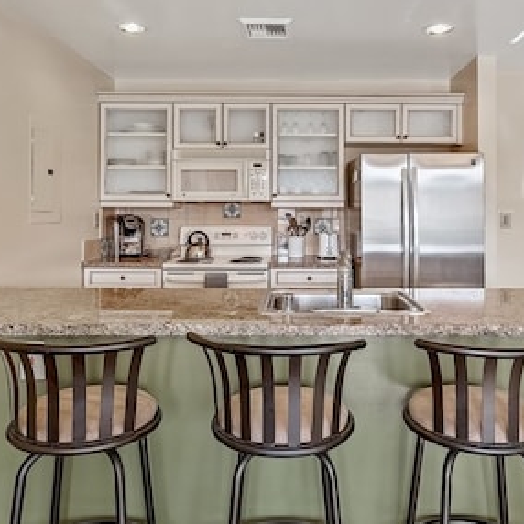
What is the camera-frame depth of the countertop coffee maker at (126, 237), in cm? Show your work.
Edges: (128, 213), (128, 258)
Physical span parallel to the image plane ≈ 33.9 cm
Span in pixels = 258 - 213 = 45 px
Focal length ≈ 570 px
Distance = focal length · physical span / span in pixels = 570 · 33.9 / 45 = 429.4 cm
